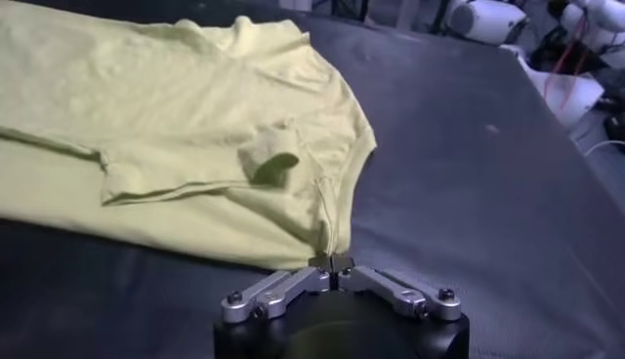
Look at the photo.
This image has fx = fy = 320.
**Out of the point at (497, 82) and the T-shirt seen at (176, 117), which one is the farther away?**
the point at (497, 82)

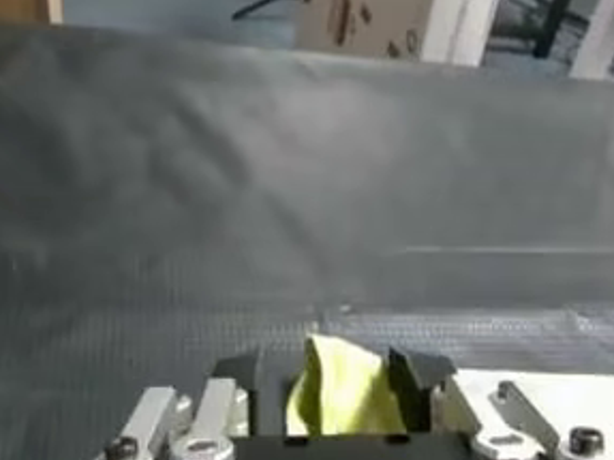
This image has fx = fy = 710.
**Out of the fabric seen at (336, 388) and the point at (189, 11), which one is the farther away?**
the point at (189, 11)

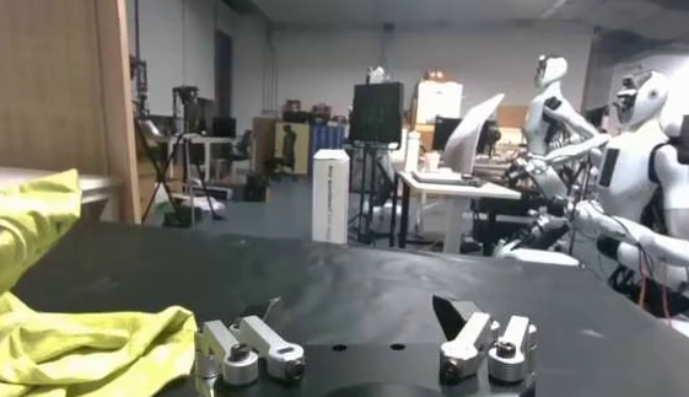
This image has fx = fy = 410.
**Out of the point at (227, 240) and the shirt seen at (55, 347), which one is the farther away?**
the point at (227, 240)

